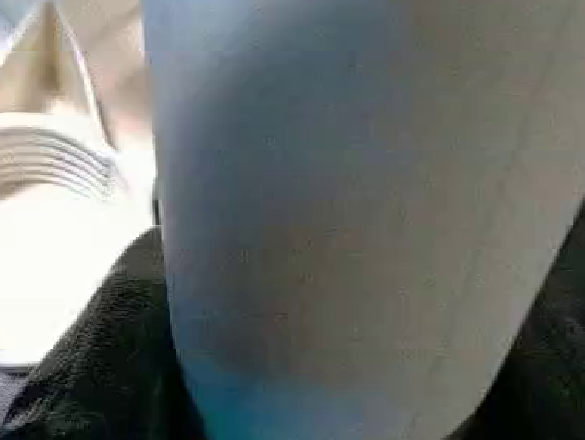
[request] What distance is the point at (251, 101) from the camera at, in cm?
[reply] 5 centimeters
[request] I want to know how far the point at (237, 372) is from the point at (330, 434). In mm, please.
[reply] 13 millimeters
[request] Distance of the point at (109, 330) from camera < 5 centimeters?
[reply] no
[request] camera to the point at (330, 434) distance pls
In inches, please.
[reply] 3 inches
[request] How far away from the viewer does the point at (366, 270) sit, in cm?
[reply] 5 centimeters
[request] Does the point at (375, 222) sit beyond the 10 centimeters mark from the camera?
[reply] no
